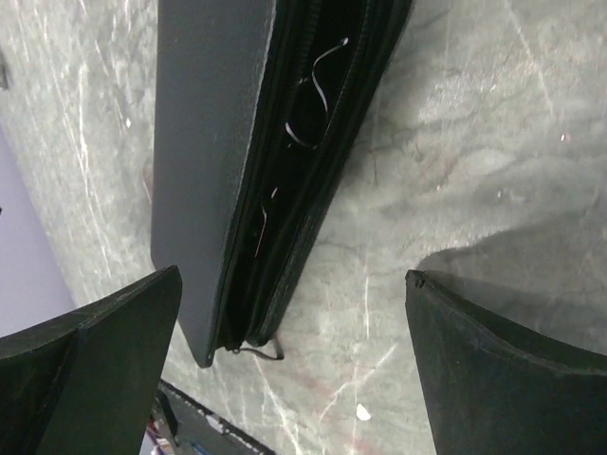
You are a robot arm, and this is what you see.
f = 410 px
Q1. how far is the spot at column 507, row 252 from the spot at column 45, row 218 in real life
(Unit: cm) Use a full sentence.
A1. The segment joining the spot at column 45, row 218 and the spot at column 507, row 252 has a length of 70.2 cm.

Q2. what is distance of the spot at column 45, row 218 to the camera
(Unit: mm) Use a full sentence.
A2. The estimated depth of the spot at column 45, row 218 from the camera is 646 mm.

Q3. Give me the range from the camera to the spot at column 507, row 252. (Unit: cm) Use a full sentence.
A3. Seen from the camera, the spot at column 507, row 252 lies at a depth of 12.3 cm.

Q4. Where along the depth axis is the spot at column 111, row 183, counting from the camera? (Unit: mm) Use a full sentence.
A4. The spot at column 111, row 183 sits 364 mm from the camera.

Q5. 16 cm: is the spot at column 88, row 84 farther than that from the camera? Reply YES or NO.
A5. YES

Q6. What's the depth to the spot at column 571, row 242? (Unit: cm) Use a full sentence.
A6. Relative to the camera, the spot at column 571, row 242 sits at a depth of 10.9 cm.

